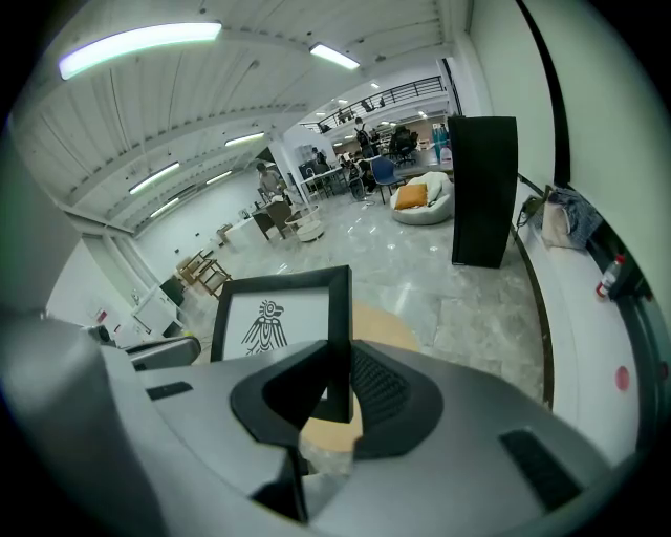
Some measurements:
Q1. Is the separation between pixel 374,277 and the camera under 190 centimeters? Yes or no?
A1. Yes

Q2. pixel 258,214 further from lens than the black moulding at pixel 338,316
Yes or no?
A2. Yes

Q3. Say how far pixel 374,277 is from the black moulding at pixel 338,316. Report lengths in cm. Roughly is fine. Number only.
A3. 132

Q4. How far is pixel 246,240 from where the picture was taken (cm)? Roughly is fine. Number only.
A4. 391

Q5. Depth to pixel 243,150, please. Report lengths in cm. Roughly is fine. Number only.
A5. 432

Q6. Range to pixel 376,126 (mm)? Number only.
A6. 4172

